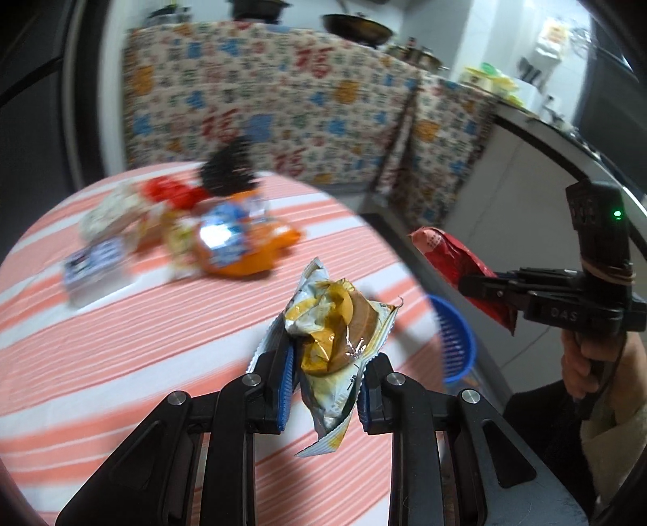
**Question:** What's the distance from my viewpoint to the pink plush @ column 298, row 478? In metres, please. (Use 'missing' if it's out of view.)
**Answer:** missing

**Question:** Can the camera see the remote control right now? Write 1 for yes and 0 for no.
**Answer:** 0

